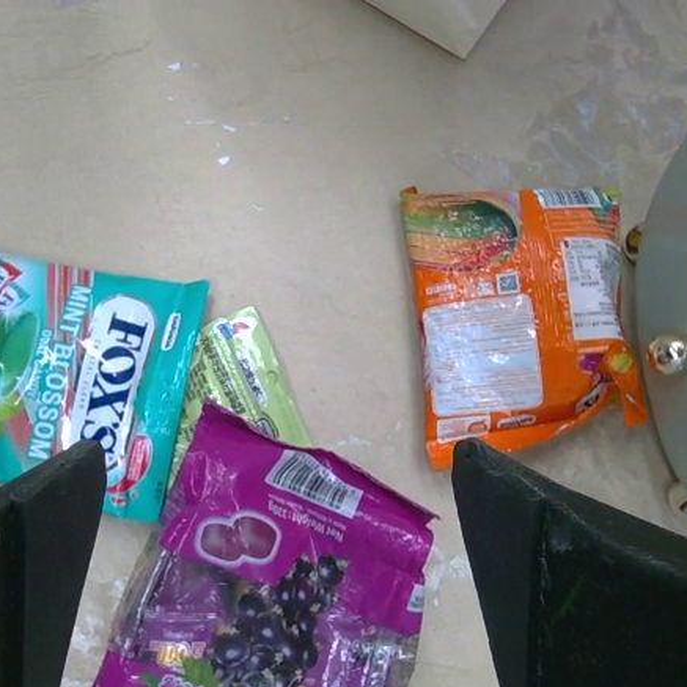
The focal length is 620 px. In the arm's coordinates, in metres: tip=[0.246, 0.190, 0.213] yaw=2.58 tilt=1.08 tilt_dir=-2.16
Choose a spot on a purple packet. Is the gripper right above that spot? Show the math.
Purple packet: pixel (263, 635)
Going straight down, the gripper lands at: (268, 476)
Error right in the image ≈ -0.002 m
Error up in the image ≈ -0.070 m
Image right, in the arm's axes = (cos(yaw), sin(yaw)) = (cos(2.58), sin(2.58)) = (-0.846, 0.533)
Image up, in the arm's axes = (-sin(yaw), cos(yaw)) = (-0.533, -0.846)
Move = error right × image right + error up × image up = -0.002 × (-0.846, 0.533) + (-0.070) × (-0.533, -0.846) = (0.039, 0.058) m
New position = tip + move = (0.246, 0.190) + (0.039, 0.058) = (0.285, 0.248) m
Length of the move = √(0.039² + 0.058²) = 0.070 m
Lined up (within 0.02 m)? 0.070 ≥ 0.02, so no
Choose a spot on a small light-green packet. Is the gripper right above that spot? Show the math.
Small light-green packet: pixel (238, 373)
Going straight down, the gripper lands at: (268, 476)
Error right in the image ≈ -0.016 m
Error up in the image ≈ 0.059 m
Image right, in the arm's axes = (cos(yaw), sin(yaw)) = (cos(2.58), sin(2.58)) = (-0.846, 0.533)
Image up, in the arm's axes = (-sin(yaw), cos(yaw)) = (-0.533, -0.846)
Move = error right × image right + error up × image up = -0.016 × (-0.846, 0.533) + 0.059 × (-0.533, -0.846) = (-0.018, -0.058) m
New position = tip + move = (0.246, 0.190) + (-0.018, -0.058) = (0.228, 0.132) m
Length of the move = √((-0.018)² + (-0.058)²) = 0.061 m
Lined up (within 0.02 m)? 0.061 ≥ 0.02, so no
